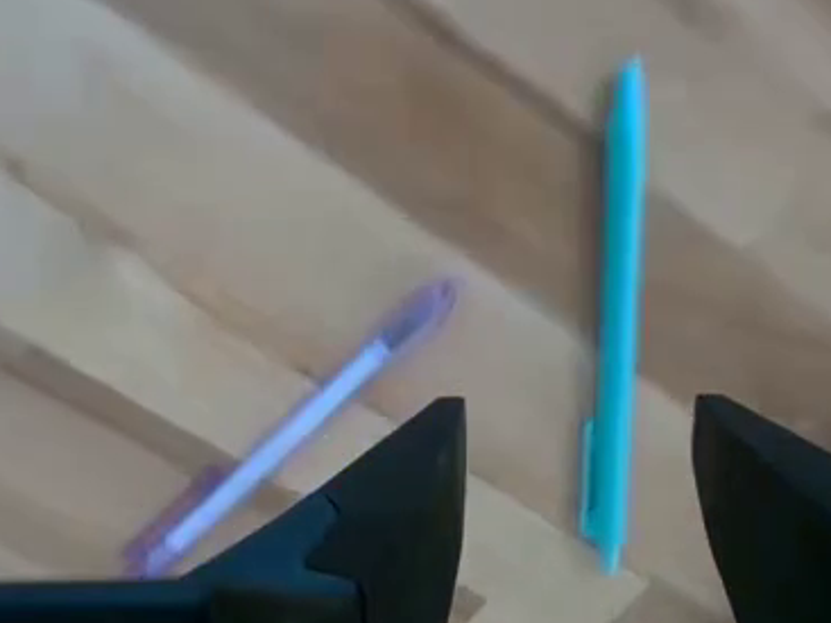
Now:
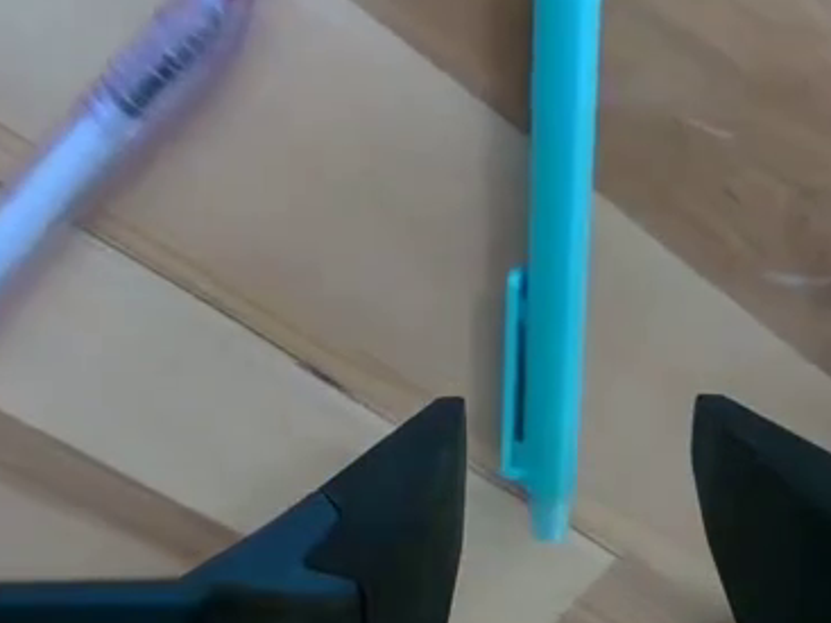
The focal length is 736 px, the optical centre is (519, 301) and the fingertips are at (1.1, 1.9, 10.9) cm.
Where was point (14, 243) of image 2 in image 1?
[326, 409]
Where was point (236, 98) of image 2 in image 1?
[444, 339]
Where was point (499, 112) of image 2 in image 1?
[583, 339]
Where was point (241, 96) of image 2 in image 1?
[447, 338]
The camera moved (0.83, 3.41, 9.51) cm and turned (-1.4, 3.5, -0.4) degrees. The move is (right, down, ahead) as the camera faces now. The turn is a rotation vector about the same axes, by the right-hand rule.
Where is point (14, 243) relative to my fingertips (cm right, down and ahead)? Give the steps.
In image 1: (326, 409)
Lens distortion: small
With the camera's turn undone = (326, 409) rotated by (1.4, -3.5, 0.4) degrees = (277, 391)
Parallax in x = 277 - 14 = 263 px
Pixels from centre = 277 - 519 = -242 px
Depth = (focal length * move right - pixels from centre * move ahead) / parallax = (736 * 0.83 - (-242) * 9.51) / 263 = (610.88 - (-2301.42)) / 263 = 2912.3 / 263 = 11.1 cm
Right of the camera = (x - centre x) * depth / focal length = (14 - 519) * 11.1 / 736 = -7.6 cm
Down from the camera = (y - centre y) * depth / focal length = (243 - 301) * 11.1 / 736 = -0.9 cm
From the fingertips = (right, down, depth) - fingertips = (-7.6, -0.9, 11.1) - (1.1, 1.9, 10.9) = (-8.7, -2.8, 0.2) cm
Between the fingers? no
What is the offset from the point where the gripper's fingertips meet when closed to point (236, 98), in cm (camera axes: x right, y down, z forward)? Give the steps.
In image 1: (444, 339)
Lens distortion: small
With the camera's turn undone = (444, 339) rotated by (1.4, -3.5, 0.4) degrees = (398, 321)
Parallax in y = 321 - 98 = 223 px
Pixels from centre = 321 - 301 = 20 px
Depth = (focal length * move down - pixels from centre * move ahead) / parallax = (736 * 3.41 - 20 * 9.51) / 223 = (2509.76 - 190.2) / 223 = 2319.56 / 223 = 10.4 cm
Right of the camera = (x - centre x) * depth / focal length = (236 - 519) * 10.4 / 736 = -4.0 cm
Down from the camera = (y - centre y) * depth / focal length = (98 - 301) * 10.4 / 736 = -2.9 cm
From the fingertips = (right, down, depth) - fingertips = (-4.0, -2.9, 10.4) - (1.1, 1.9, 10.9) = (-5.1, -4.8, -0.5) cm
Between the fingers? no
